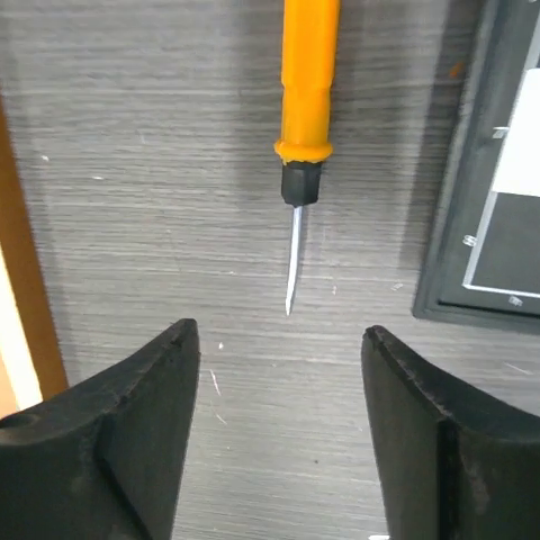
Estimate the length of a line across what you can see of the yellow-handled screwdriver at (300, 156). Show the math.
Actual span ~ 1.5 cm
Opposite edges: (279, 155), (327, 158)
Apparent span = sqrt((327 - 279)**2 + (158 - 155)**2) = 48 px
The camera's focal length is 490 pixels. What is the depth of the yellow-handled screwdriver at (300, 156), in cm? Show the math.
Depth = focal length * actual span / apparent span = 490 * 1.5 / 48 = 15.3 cm
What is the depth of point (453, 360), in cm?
21.0
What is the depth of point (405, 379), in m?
0.097
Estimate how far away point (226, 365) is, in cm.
23.3
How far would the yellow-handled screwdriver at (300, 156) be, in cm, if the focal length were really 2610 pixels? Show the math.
Depth = focal length * actual span / apparent span = 2610 * 1.5 / 48 = 81.6 cm
